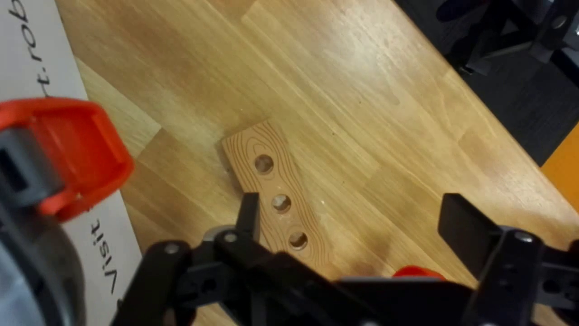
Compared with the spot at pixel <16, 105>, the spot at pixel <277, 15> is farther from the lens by 136 mm.
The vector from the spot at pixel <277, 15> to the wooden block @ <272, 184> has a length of 111 mm.
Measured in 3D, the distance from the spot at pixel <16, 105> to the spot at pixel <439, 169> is 253 mm.
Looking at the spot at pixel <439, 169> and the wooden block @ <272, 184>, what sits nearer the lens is the wooden block @ <272, 184>.
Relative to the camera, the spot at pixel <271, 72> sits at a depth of 222 mm.
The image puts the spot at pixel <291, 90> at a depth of 226 mm.
